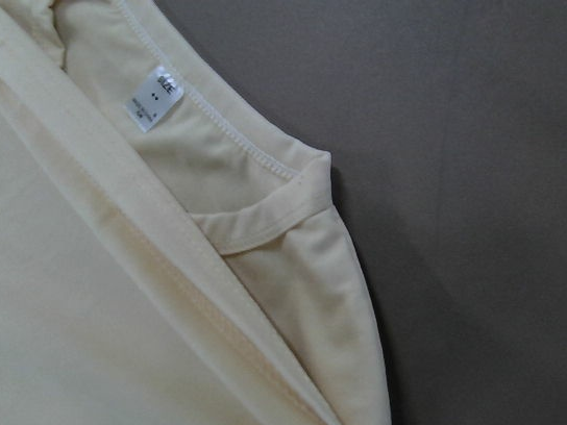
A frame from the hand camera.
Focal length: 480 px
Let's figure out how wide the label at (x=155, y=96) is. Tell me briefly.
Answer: The breadth of the label at (x=155, y=96) is about 2.6 cm.
